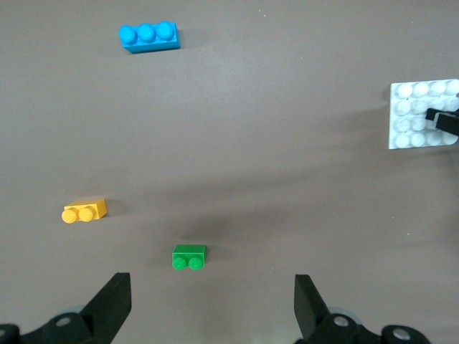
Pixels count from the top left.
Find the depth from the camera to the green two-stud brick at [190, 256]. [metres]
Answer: The green two-stud brick at [190, 256] appears at a camera distance of 0.546m.
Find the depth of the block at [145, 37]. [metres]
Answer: The block at [145, 37] appears at a camera distance of 0.458m.
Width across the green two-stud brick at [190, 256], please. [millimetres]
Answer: The estimated width of the green two-stud brick at [190, 256] is 63mm.
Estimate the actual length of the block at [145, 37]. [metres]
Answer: Based on the photo, the length of the block at [145, 37] is estimated at 0.096m.
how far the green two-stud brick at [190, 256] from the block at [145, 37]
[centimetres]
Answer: The estimated distance from the block at [145, 37] to the green two-stud brick at [190, 256] is 40.3cm.
